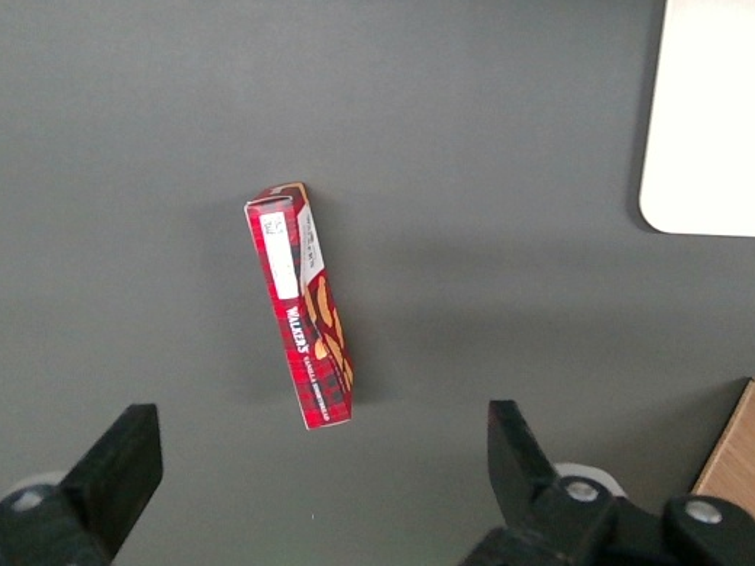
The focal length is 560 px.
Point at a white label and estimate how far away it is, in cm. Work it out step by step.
Position in the image: (272, 224)
Endpoints: (271, 214), (288, 298)
Size in pixels = √((288 - 271)² + (298 - 214)²) = 86 px
Actual size ≈ 7.4 cm
Depth = focal length · actual size / size in pixels = 560 · 7.4 / 86 = 48.2 cm
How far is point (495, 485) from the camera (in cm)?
13.9
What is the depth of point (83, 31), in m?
0.54
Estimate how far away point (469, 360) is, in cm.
60.3
